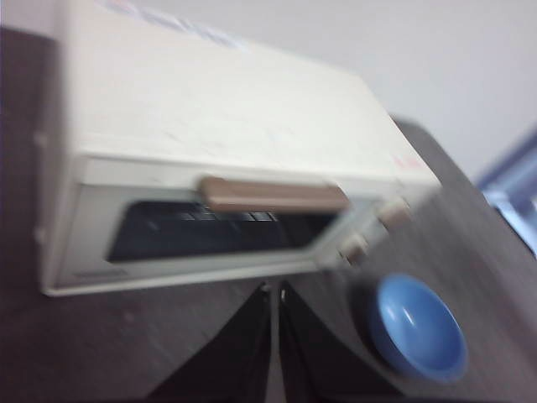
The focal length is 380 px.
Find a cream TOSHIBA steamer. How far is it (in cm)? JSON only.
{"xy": [207, 155], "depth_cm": 26.5}
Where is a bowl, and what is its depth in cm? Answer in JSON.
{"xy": [416, 335], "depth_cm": 53.1}
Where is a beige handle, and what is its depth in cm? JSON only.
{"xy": [224, 195], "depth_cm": 26.7}
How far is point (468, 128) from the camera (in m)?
1.255
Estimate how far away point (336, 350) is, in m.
0.080
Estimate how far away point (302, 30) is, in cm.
73.0
